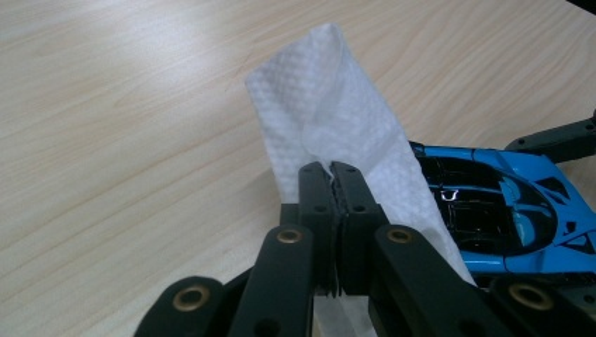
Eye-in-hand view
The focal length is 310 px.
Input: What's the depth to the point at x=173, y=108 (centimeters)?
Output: 17.8 centimeters
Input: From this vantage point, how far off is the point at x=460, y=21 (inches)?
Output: 10.1 inches
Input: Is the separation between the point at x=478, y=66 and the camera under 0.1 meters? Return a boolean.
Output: False
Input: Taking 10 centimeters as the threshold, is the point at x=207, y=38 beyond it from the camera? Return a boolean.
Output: True
